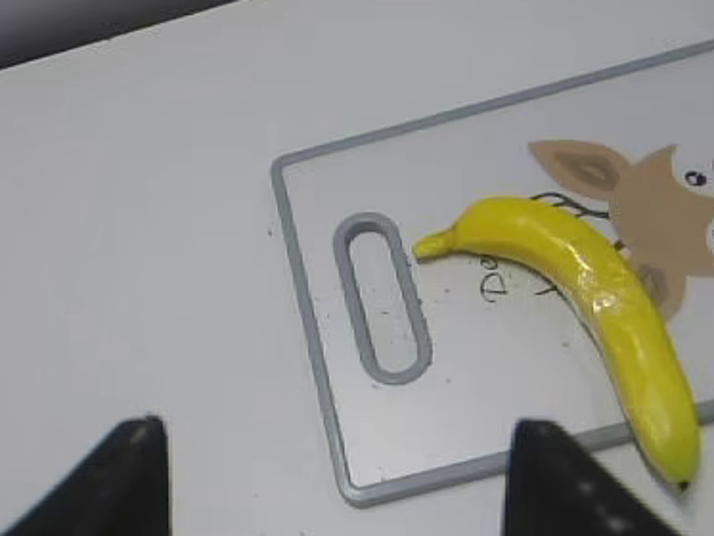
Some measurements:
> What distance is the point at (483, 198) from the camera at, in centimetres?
I'd say 56.9 centimetres.
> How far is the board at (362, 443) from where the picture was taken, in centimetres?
It's about 51.4 centimetres away.
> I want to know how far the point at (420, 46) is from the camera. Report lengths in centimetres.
Looks like 63.2 centimetres.
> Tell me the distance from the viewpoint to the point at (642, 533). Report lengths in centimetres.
Roughly 9.2 centimetres from the viewpoint.
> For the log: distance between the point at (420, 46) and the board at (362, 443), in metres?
0.274 metres
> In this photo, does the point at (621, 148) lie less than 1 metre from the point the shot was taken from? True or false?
true
